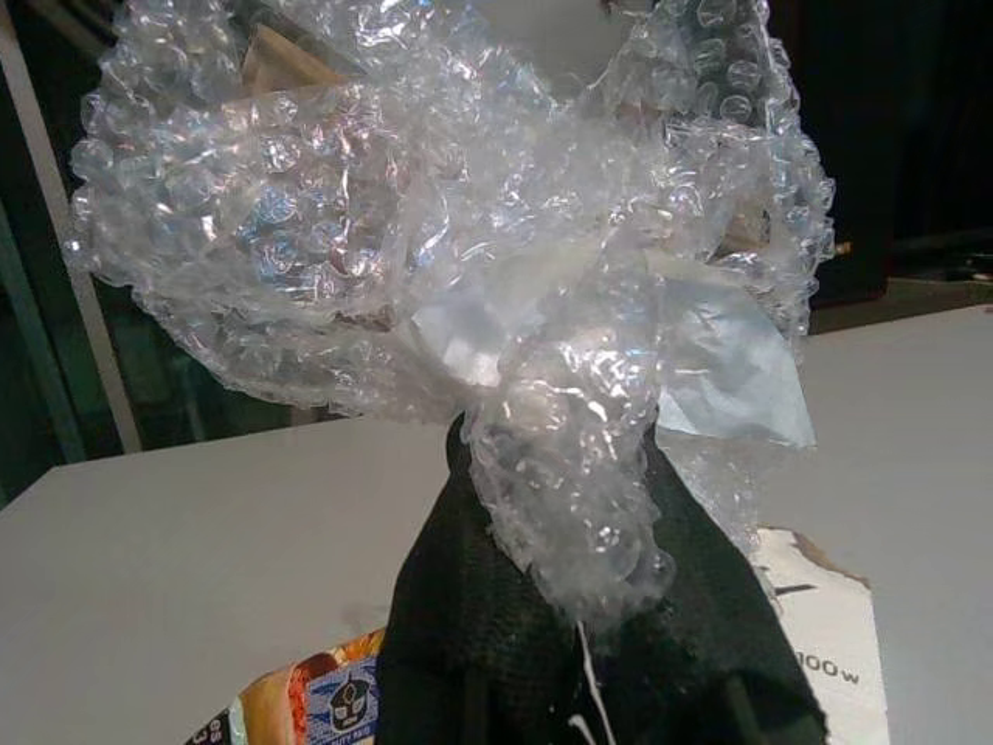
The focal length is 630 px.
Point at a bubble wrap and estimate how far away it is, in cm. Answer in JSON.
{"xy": [456, 236], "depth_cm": 9.4}
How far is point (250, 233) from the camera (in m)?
0.10
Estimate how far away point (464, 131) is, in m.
0.10
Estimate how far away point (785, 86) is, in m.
0.12
